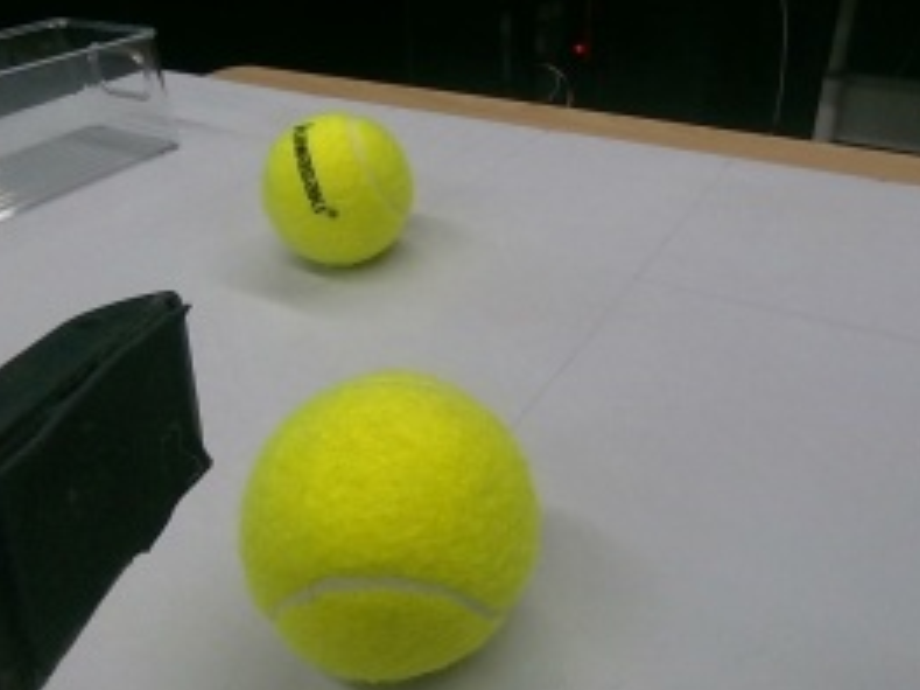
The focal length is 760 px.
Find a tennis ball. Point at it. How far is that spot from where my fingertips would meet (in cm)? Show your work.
Where the fingertips would meet: at (566, 342), depth ≈ 11.2 cm
Tennis ball: at (390, 502), depth ≈ 14.4 cm
Ahead = object depth - fingertip depth = 14.4 - 11.2 = 3.2 cm
Right of the fingertips ≈ -3.1 cm
Down from the fingertips ≈ 3.2 cm
Distance = sqrt(ahead^2 + right^2 + down^2) = sqrt(3.2^2 + (-3.1)^2 + 3.2^2) = 5.5 cm
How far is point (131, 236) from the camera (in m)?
0.379
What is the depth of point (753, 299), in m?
0.309
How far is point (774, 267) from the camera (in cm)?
33.0
